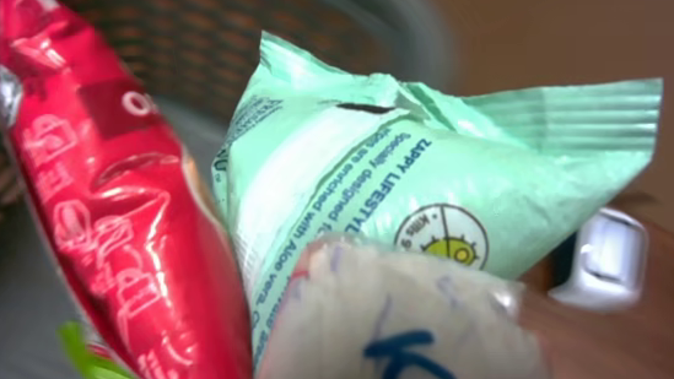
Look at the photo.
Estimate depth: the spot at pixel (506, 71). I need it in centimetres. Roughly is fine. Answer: The z-distance from the camera to the spot at pixel (506, 71) is 50 centimetres.
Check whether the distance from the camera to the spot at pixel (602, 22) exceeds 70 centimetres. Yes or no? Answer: No
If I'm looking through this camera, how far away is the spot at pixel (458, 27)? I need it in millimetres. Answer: Looking through the camera, the spot at pixel (458, 27) is about 470 millimetres away.
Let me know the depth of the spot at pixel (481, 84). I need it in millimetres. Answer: The depth of the spot at pixel (481, 84) is 533 millimetres.
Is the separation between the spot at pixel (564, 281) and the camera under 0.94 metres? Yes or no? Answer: Yes
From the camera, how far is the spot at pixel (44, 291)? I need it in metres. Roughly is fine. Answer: The spot at pixel (44, 291) sits 0.34 metres from the camera.
